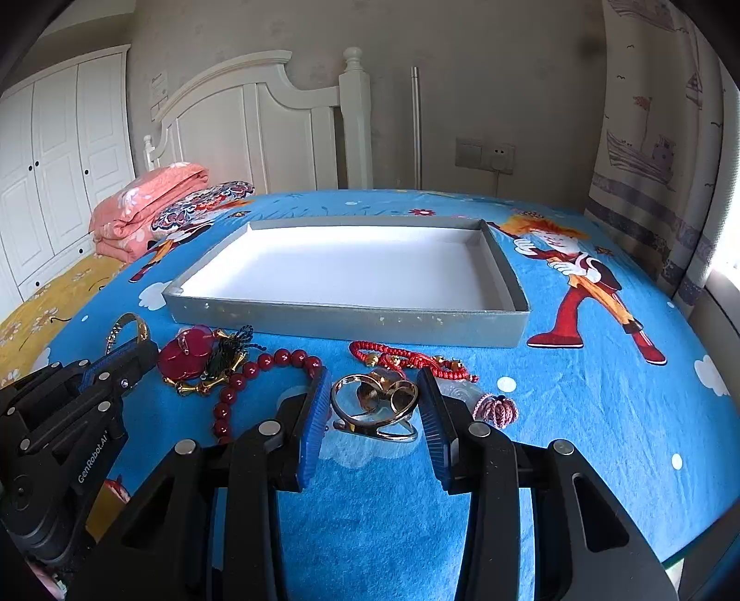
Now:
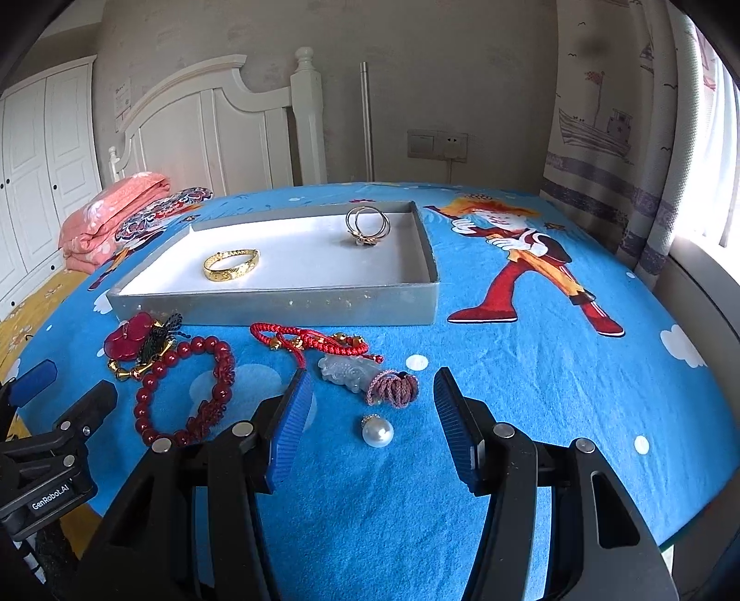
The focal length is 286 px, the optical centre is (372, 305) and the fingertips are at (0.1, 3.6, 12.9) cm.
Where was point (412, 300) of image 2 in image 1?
[502, 325]
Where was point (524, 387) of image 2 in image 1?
[592, 409]
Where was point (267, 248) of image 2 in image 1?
[335, 256]
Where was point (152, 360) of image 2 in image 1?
[226, 373]
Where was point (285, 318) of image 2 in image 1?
[373, 333]
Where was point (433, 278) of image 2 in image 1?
[520, 305]
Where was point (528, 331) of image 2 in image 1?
[593, 357]
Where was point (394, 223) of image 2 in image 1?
[461, 240]
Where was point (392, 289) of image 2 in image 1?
[486, 314]
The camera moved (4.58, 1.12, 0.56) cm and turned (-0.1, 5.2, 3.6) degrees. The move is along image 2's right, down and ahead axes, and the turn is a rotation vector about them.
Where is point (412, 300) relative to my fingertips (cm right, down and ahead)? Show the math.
Same point in image 1: (502, 325)
Lens distortion: too large to triangulate
Depth by eye ~ 17.1 cm
Right of the camera = (x - centre x) * depth / focal length = (412 - 372) * 17.1 / 286 = 2.4 cm
Down from the camera = (y - centre y) * depth / focal length = (300 - 305) * 17.1 / 286 = -0.3 cm
From the fingertips = (right, down, depth) - fingertips = (2.4, -0.3, 17.1) - (0.1, 3.6, 12.9) = (2.3, -3.9, 4.2) cm
Would closing now pinch that exact spot? no
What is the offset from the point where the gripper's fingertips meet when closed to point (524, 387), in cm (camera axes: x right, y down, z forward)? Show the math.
Same point in image 1: (592, 409)
Lens distortion: too large to triangulate
Depth by eye ~ 13.8 cm
Right of the camera ~ 8.4 cm
Down from the camera ~ 4.5 cm
From the fingertips = (right, down, depth) - fingertips = (8.4, 4.5, 13.8) - (0.1, 3.6, 12.9) = (8.3, 0.9, 0.9) cm
Would closing now pinch that exact spot? no
